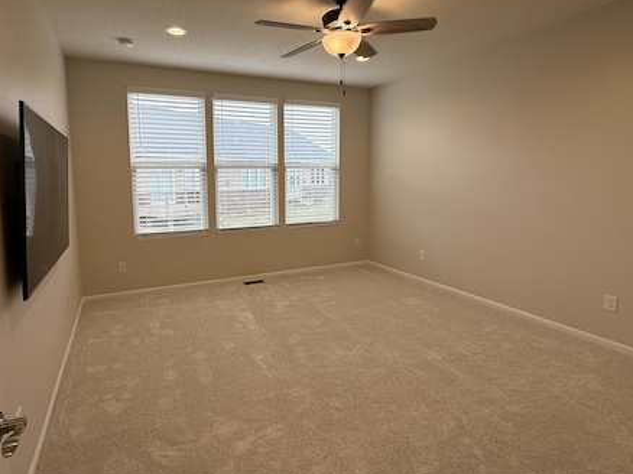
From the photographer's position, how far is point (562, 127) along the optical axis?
10.9 feet

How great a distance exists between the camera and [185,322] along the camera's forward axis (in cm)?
355

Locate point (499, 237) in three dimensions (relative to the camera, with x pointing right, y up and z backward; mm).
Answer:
(1792, 5, -3939)

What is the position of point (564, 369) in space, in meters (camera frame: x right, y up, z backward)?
(1.71, -0.91, -2.86)

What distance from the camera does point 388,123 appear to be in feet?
17.0

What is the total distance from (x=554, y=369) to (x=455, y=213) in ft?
6.34

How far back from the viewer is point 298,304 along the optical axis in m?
4.09

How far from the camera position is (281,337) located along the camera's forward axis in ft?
10.8

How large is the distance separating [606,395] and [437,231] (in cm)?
235

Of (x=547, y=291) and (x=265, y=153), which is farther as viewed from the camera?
(x=265, y=153)

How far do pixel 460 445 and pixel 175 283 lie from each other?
137 inches

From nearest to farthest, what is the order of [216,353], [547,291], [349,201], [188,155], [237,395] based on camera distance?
1. [237,395]
2. [216,353]
3. [547,291]
4. [188,155]
5. [349,201]

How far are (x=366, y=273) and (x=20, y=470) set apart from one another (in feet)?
13.8

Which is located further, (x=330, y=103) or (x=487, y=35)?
(x=330, y=103)

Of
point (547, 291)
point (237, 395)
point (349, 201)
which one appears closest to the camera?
point (237, 395)

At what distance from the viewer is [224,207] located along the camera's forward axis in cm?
468

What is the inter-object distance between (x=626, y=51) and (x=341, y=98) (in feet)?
10.1

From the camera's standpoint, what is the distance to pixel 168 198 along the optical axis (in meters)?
4.38

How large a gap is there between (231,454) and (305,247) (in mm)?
3488

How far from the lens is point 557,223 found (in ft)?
11.3

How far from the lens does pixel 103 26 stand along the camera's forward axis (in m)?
2.89

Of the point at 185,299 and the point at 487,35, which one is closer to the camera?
the point at 487,35

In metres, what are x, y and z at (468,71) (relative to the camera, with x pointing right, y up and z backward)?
(1.57, 1.73, -4.01)
